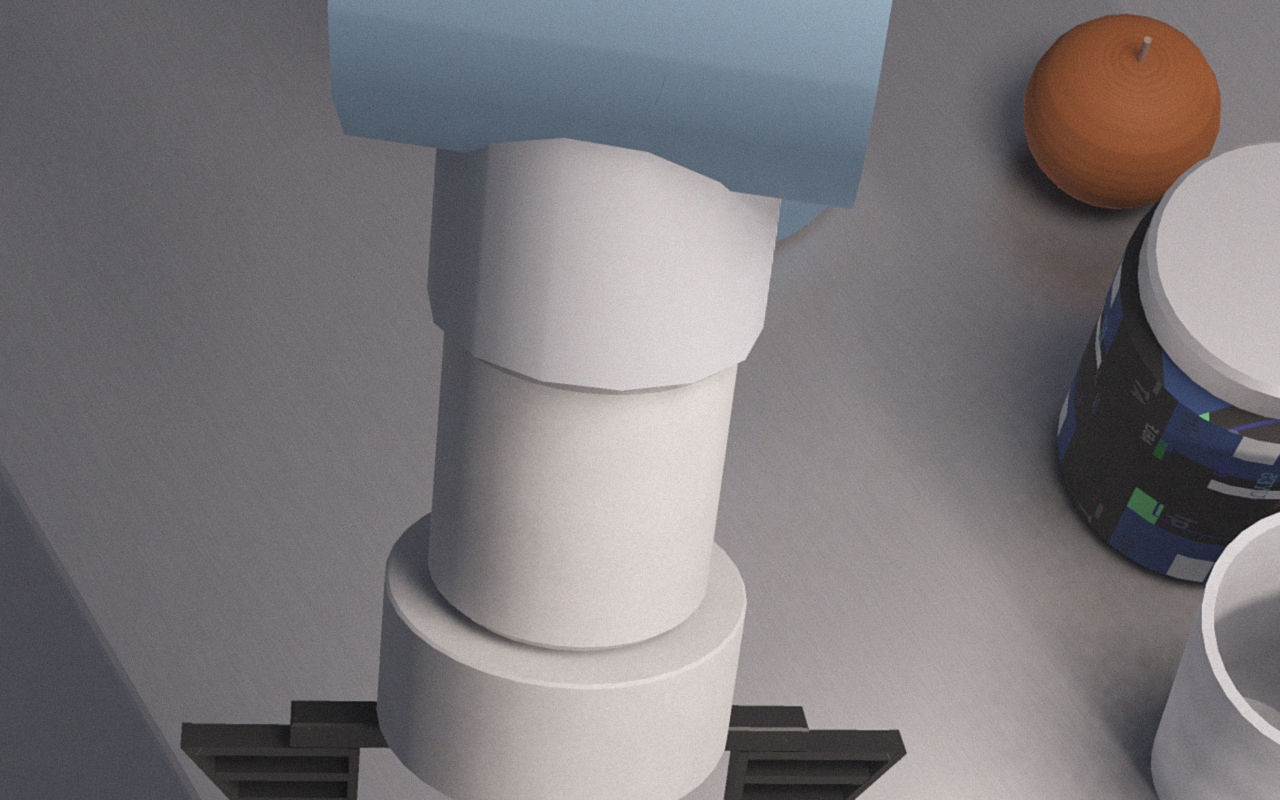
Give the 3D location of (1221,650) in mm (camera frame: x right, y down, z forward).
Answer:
(160, 69, 670)

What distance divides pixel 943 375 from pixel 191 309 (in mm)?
233

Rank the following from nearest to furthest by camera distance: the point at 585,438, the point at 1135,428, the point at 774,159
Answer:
the point at 774,159, the point at 585,438, the point at 1135,428

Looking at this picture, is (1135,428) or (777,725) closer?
(777,725)

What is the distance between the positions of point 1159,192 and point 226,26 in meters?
0.307

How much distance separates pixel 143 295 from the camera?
0.753 m

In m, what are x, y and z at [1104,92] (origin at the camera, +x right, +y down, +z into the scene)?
(0.141, -0.093, 0.735)

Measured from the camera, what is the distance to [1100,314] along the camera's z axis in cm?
68.5

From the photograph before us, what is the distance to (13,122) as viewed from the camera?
781mm

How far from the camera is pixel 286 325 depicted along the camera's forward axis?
750 mm

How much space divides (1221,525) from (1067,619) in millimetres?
59

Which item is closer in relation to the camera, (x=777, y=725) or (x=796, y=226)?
(x=777, y=725)

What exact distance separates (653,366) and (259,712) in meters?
0.313

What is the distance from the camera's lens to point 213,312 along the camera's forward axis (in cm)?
75.1

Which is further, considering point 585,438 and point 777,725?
point 777,725

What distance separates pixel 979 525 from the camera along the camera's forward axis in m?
0.726

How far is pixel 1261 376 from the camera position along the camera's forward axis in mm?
618

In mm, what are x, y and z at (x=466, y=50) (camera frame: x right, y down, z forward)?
(-27, -55, 380)

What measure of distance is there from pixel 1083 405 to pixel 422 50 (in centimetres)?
35.9

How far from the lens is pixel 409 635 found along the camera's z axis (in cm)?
45.2

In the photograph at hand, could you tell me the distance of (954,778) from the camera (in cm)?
68.9

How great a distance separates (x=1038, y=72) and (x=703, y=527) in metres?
0.349

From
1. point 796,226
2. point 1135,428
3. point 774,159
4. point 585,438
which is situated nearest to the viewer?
point 774,159
